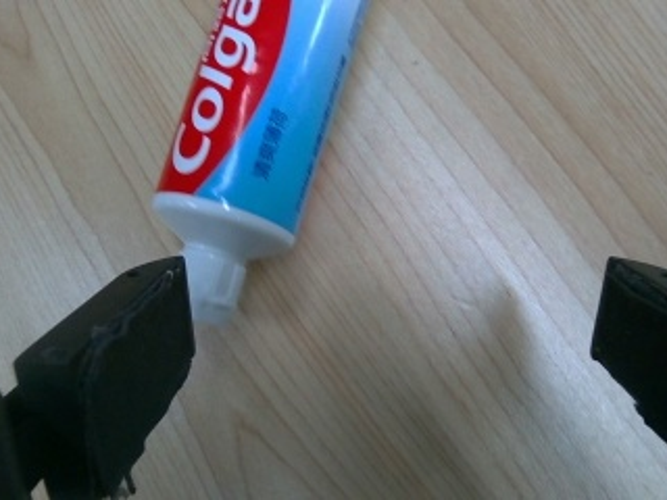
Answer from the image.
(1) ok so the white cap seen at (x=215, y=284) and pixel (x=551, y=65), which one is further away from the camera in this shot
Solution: pixel (x=551, y=65)
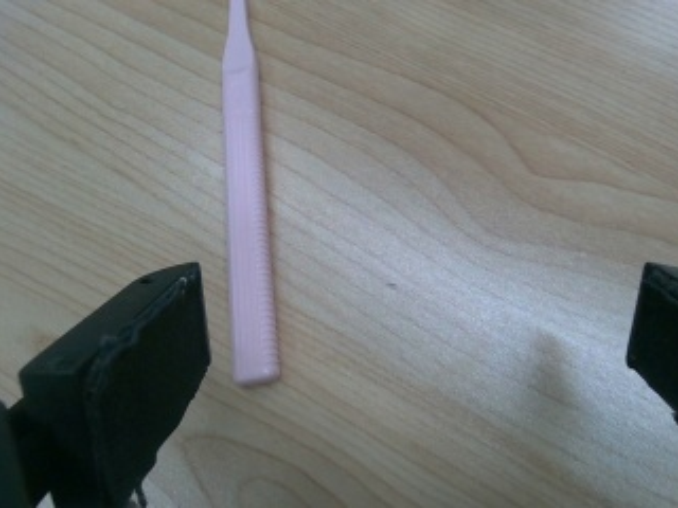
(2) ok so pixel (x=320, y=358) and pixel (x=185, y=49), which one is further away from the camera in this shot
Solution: pixel (x=185, y=49)
